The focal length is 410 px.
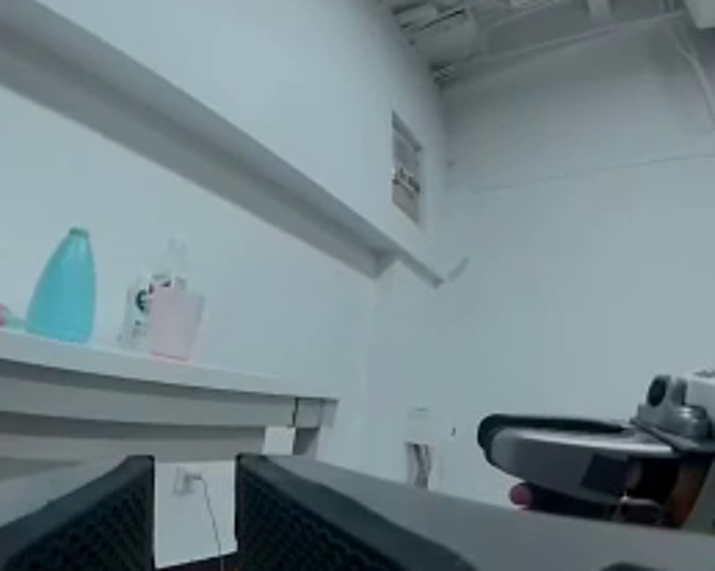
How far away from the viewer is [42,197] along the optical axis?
0.77 metres

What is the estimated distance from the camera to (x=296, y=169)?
143.4 centimetres

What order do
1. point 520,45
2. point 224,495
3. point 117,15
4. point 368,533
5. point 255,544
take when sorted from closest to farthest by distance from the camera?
point 368,533 → point 255,544 → point 117,15 → point 224,495 → point 520,45

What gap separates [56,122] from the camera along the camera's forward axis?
2.607 feet

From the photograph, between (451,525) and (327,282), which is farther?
(327,282)

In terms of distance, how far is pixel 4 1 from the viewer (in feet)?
1.89

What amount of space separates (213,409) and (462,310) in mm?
2297

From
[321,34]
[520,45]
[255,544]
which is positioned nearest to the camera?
[255,544]

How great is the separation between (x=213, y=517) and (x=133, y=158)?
1.18m

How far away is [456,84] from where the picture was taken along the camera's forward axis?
2978 millimetres

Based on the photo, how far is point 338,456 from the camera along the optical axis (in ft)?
6.23

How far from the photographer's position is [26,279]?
2.416ft

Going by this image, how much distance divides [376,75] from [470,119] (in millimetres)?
1063

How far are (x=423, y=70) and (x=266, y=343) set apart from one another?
2.23 m

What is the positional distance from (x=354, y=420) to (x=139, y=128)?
161.4cm

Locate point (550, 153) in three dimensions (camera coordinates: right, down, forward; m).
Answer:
(1.233, -0.785, 2.614)

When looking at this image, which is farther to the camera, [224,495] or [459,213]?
[459,213]

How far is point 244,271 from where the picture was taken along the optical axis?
1.39m

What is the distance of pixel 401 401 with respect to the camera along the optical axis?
2.33 meters

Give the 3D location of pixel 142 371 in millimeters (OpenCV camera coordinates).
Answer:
(-208, 90, 372)

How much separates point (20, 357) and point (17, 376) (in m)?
0.03

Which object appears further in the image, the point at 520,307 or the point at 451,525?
the point at 520,307

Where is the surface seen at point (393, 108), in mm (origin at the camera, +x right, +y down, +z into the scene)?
(229, -934, 2205)
